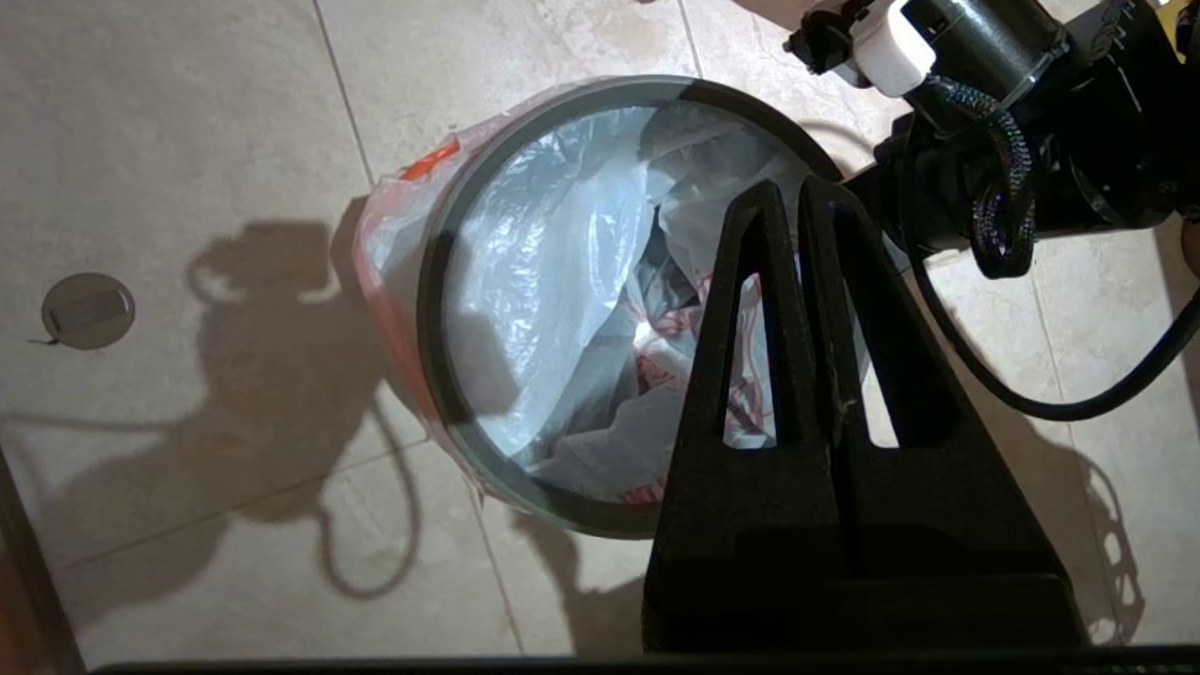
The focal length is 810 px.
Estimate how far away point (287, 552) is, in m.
0.663
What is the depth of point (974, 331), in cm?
86.1
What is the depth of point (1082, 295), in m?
0.898
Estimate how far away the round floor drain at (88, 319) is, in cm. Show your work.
Actual span ≈ 5.9 cm
Edges: (88, 273), (88, 348)
Span in pixels = 348 − 273 = 75 px
Depth = focal length × actual span / span in pixels = 810 × 5.9 / 75 = 63.7 cm
